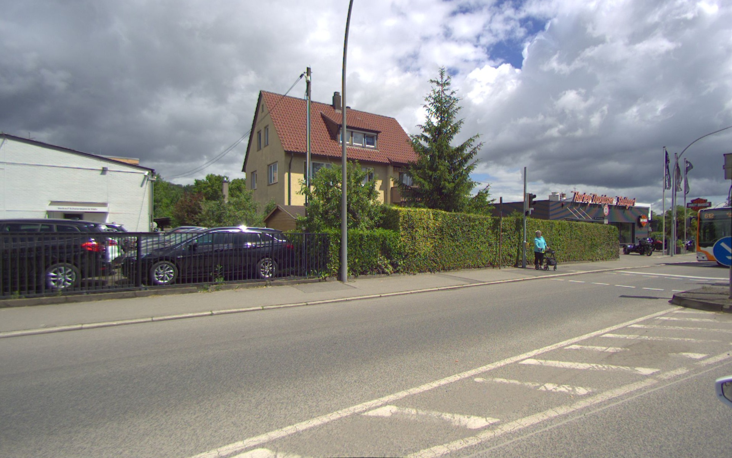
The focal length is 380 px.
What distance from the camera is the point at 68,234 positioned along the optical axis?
7836 millimetres

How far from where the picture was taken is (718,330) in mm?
5741

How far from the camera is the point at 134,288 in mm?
8400

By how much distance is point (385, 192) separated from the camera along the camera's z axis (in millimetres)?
28232

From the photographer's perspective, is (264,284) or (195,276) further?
(195,276)

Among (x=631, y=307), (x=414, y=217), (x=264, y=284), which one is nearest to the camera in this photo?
(x=631, y=307)

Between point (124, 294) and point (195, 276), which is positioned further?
point (195, 276)

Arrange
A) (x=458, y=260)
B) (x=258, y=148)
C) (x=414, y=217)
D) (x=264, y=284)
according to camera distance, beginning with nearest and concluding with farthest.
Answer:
(x=264, y=284)
(x=414, y=217)
(x=458, y=260)
(x=258, y=148)

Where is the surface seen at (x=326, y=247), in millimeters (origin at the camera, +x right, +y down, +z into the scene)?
(-1254, 440, 11155)

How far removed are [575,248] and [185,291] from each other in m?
18.6

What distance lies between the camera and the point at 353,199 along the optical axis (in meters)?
11.6

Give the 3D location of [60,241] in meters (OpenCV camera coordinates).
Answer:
(-6.43, 0.19, 7.81)

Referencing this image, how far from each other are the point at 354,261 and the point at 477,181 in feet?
30.1

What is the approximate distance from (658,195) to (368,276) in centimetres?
2859

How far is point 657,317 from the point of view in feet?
21.5

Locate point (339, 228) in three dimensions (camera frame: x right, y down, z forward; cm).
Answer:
(-89, -10, 1128)

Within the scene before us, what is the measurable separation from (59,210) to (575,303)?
94.7 ft

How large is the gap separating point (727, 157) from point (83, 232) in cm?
1424

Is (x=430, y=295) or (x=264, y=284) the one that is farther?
(x=264, y=284)

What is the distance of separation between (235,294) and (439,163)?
1257cm

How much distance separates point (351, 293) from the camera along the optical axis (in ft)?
30.5

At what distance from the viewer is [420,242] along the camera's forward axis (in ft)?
43.1

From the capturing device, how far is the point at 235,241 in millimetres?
9665
